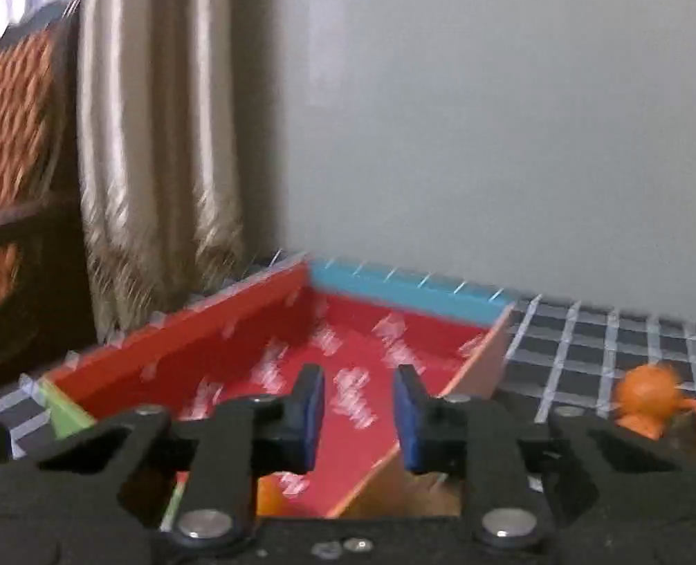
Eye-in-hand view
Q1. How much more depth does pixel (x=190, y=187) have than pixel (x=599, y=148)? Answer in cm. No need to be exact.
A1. 20 cm.

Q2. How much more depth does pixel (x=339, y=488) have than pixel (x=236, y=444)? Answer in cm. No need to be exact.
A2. 16 cm.

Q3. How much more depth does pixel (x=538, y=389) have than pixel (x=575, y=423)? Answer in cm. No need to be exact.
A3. 25 cm.

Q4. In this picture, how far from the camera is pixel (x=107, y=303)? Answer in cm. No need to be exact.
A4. 63 cm.

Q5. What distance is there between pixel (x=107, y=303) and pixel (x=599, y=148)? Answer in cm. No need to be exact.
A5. 61 cm.

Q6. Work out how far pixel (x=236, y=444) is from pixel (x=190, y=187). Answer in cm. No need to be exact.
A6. 61 cm.

